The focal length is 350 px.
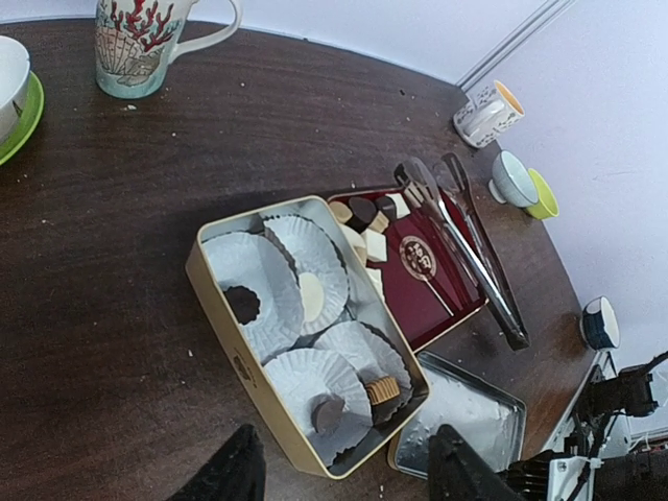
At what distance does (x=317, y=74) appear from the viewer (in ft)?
1.49

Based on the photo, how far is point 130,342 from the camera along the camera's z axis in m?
0.20

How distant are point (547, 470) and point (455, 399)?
0.17 meters

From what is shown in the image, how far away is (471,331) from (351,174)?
234mm

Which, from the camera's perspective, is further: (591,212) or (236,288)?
(591,212)

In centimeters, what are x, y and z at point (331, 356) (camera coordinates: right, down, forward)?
(-0.9, 7.2, 26.1)

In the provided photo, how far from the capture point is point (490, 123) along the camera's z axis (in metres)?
0.57

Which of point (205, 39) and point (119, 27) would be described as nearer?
point (119, 27)

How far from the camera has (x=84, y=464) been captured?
153 millimetres

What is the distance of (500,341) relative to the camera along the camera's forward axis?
0.42 meters

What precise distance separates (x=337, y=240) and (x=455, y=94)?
2.070ft

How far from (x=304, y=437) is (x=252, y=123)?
30.6cm

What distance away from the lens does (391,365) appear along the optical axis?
0.947ft

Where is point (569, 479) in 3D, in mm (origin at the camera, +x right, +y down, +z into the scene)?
(154, 148, 173)

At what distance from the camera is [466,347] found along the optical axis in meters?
0.39

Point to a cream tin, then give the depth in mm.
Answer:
(223,334), 229 mm

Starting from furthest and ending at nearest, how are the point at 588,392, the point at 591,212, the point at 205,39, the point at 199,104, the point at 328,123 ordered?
the point at 591,212 > the point at 588,392 > the point at 328,123 > the point at 199,104 > the point at 205,39

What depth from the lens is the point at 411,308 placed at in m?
0.36
